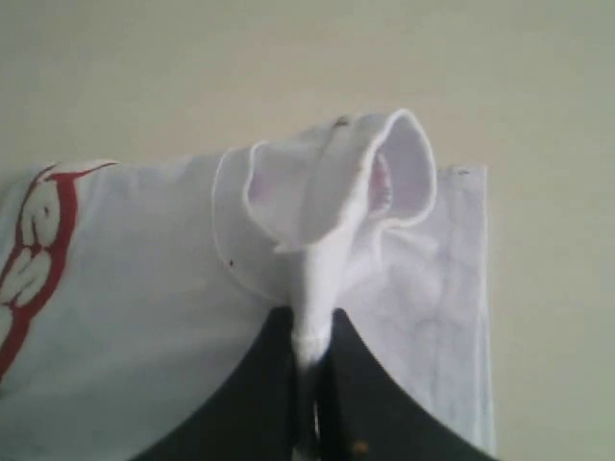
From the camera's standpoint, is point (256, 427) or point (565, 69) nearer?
point (256, 427)

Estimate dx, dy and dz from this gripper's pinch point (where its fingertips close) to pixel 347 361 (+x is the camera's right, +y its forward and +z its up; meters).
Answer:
(0.008, -0.031, 0.004)

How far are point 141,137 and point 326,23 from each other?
16.5 cm

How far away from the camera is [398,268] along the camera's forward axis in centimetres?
27.0

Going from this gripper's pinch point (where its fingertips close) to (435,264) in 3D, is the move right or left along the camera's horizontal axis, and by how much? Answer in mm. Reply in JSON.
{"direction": "right", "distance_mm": 74}

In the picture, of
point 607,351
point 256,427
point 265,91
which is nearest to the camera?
point 256,427

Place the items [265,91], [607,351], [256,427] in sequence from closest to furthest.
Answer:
[256,427] < [607,351] < [265,91]

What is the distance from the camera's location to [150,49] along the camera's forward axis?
394mm

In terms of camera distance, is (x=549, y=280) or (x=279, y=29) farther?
(x=279, y=29)

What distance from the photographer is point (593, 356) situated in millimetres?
240

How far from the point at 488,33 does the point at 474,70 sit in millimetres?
32

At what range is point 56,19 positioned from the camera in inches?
17.20

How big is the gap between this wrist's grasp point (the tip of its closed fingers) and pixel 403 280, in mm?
157

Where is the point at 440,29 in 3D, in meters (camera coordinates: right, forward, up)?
(0.095, 0.337, 0.130)

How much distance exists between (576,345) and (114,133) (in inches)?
13.26

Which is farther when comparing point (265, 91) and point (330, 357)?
point (265, 91)

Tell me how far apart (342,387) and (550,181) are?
0.245m

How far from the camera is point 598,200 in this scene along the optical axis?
26.8 cm

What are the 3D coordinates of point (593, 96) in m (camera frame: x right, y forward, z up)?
(0.175, 0.292, 0.071)

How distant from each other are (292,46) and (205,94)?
7.6 cm

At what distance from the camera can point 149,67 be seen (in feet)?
1.268

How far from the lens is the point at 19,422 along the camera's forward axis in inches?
9.81

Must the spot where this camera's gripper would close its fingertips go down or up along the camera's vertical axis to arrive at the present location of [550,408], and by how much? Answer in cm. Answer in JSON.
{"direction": "down", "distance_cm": 6.5}

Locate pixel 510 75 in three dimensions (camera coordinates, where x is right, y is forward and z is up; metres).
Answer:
(0.133, 0.310, 0.090)

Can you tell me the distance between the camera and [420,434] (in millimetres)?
67

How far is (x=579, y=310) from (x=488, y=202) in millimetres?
74

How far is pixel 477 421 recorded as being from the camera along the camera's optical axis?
0.784 feet
